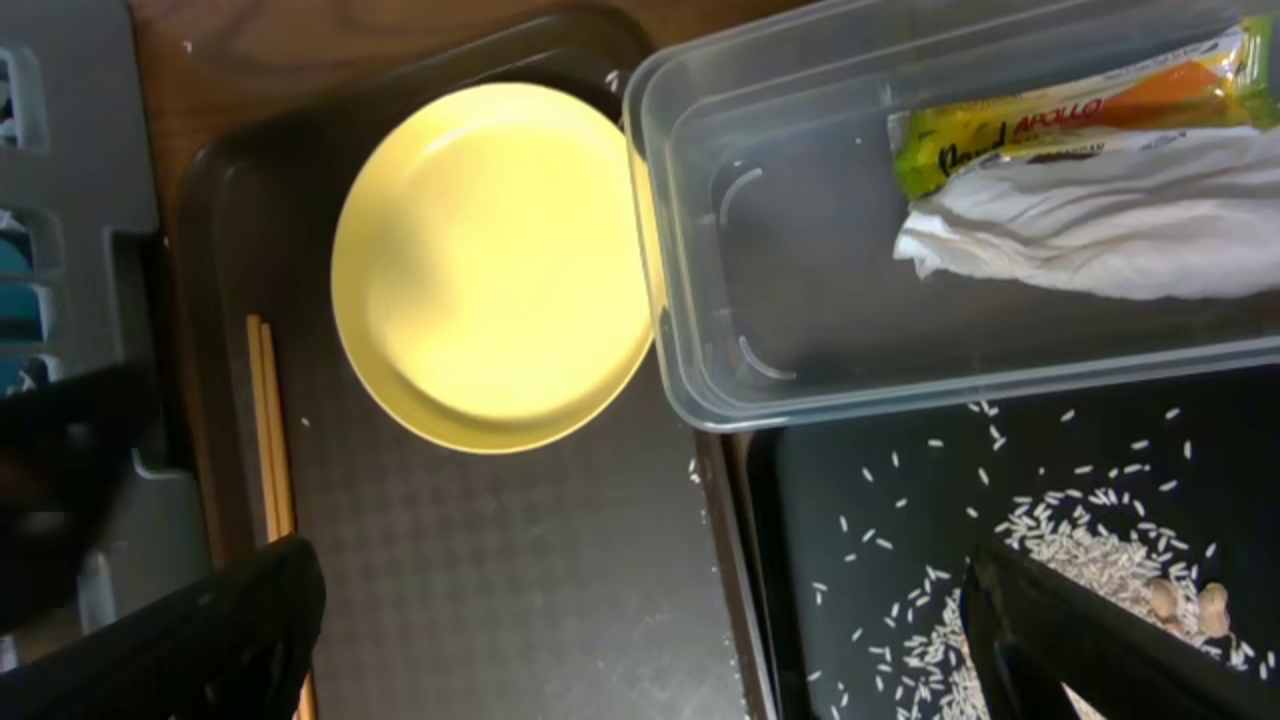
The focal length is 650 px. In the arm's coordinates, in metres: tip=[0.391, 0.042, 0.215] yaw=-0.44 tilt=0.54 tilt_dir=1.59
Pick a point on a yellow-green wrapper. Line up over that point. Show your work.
Yellow-green wrapper: at (1059, 117)
Spot straight below the gripper: (756, 454)
Gap right in the picture ≈ 0.123 m
Gap up in the picture ≈ 0.141 m
Picture right, in the arm's axes = (cos(yaw), sin(yaw)) = (cos(-0.44), sin(-0.44)) = (0.905, -0.426)
Picture up, in the arm's axes = (-sin(yaw), cos(yaw)) = (0.426, 0.905)
Move = gap right * picture right + gap up * picture up = 0.123 * (0.905, -0.426) + 0.141 * (0.426, 0.905) = (0.171, 0.075) m
New position = tip + move = (0.391, 0.042) + (0.171, 0.075) = (0.562, 0.117) m
Distance to move = sqrt(0.171^2 + 0.075^2) = 0.187 m
Lined up already (within 0.02 m)? 0.187 >= 0.02, so no
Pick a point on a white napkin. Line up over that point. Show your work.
White napkin: at (1111, 221)
Spot straight below the gripper: (756, 454)
Gap right in the picture ≈ 0.140 m
Gap up in the picture ≈ 0.097 m
Picture right, in the arm's axes = (cos(yaw), sin(yaw)) = (cos(-0.44), sin(-0.44)) = (0.905, -0.426)
Picture up, in the arm's axes = (-sin(yaw), cos(yaw)) = (0.426, 0.905)
Move = gap right * picture right + gap up * picture up = 0.140 * (0.905, -0.426) + 0.097 * (0.426, 0.905) = (0.168, 0.028) m
New position = tip + move = (0.391, 0.042) + (0.168, 0.028) = (0.559, 0.070) m
Distance to move = sqrt(0.168^2 + 0.028^2) = 0.170 m
Lined up already (within 0.02 m)? 0.170 >= 0.02, so no
